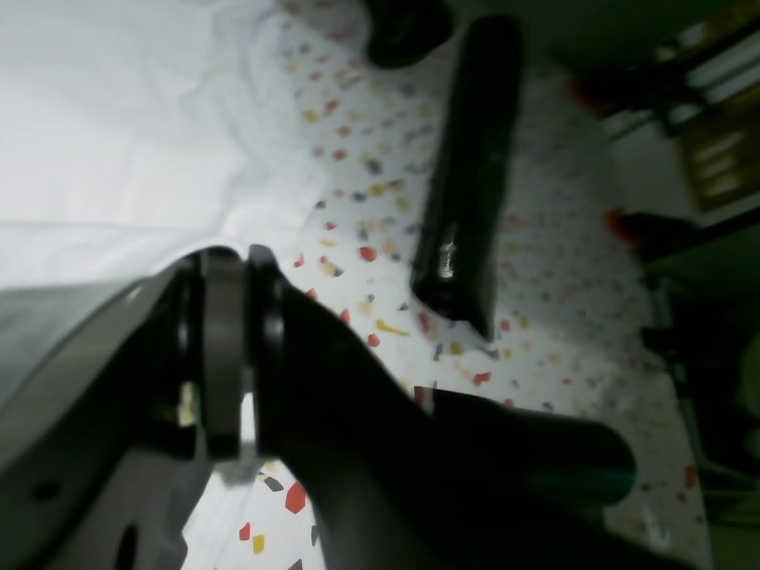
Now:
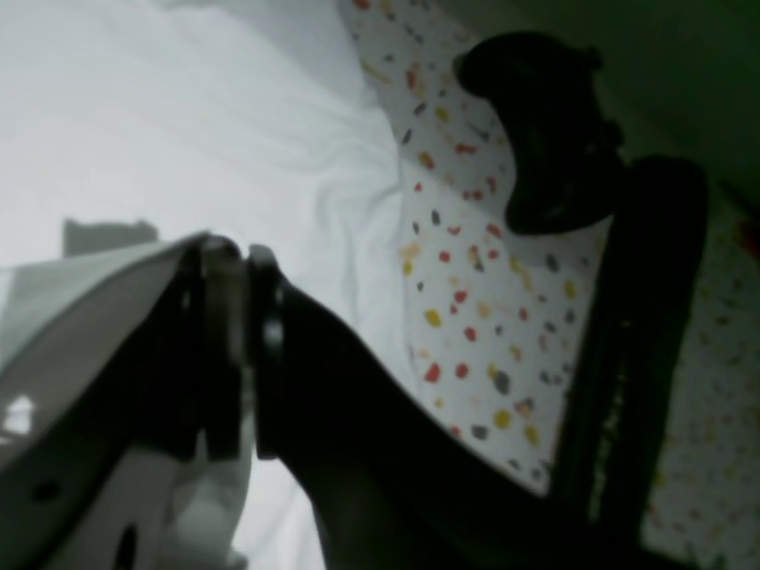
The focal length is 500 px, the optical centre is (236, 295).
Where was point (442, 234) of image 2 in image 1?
[313, 61]
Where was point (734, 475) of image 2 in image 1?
[580, 252]
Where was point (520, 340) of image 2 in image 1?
[387, 143]
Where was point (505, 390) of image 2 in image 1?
[378, 175]
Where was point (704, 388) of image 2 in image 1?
[548, 191]
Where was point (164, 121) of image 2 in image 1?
out of view
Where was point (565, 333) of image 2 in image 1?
[425, 142]
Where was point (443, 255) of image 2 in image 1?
[316, 77]
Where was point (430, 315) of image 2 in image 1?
[309, 117]
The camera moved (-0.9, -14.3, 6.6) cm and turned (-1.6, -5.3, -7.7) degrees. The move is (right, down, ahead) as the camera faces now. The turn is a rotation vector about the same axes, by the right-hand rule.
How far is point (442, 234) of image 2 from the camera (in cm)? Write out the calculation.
Same point in image 1: (313, 61)
Lens distortion: small
Corrected for the turn = (313, 61) rotated by (1.6, 5.3, 7.7) degrees = (395, 55)
Parallax in y = 55 - 234 = -179 px
Pixels from centre = 55 - 295 = -240 px
Depth = (focal length * move down - pixels from centre * move ahead) / parallax = (500 * (-14.3) - (-240) * 6.6) / (-179) = (-7150 - (-1584)) / (-179) = -5566 / (-179) = 31.1 cm
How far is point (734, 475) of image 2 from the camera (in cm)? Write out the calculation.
Same point in image 1: (580, 252)
Lens distortion: too large to triangulate
Estimated depth ~ 37.3 cm
